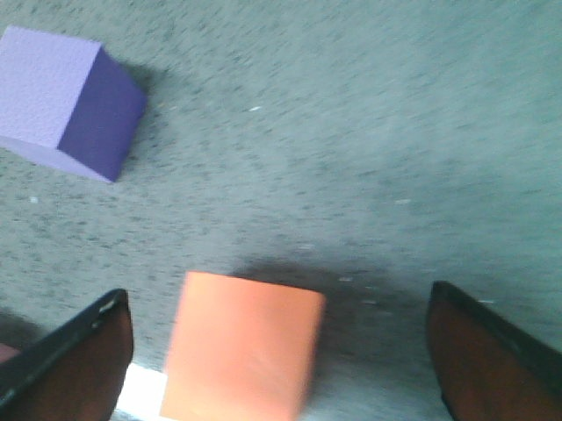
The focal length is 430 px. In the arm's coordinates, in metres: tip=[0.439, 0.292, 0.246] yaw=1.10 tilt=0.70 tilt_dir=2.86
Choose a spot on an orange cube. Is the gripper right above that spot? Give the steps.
Orange cube: at (241, 357)
Going straight down, the gripper lands at: (313, 328)
Offset right in the picture ≈ -0.030 m
Offset up in the picture ≈ -0.011 m
Picture right, in the arm's axes = (cos(yaw), sin(yaw)) = (cos(1.10), sin(1.10)) = (0.454, 0.891)
Picture up, in the arm's axes = (-sin(yaw), cos(yaw)) = (-0.891, 0.454)
Move = offset right × picture right + offset up × picture up = -0.030 × (0.454, 0.891) + (-0.011) × (-0.891, 0.454) = (-0.004, -0.032) m
Target = tip + move = (0.439, 0.292) + (-0.004, -0.032) = (0.435, 0.260) m
Distance to move = √((-0.004)² + (-0.032)²) = 0.032 m
Lined up (within 0.02 m)? 0.032 ≥ 0.02, so no
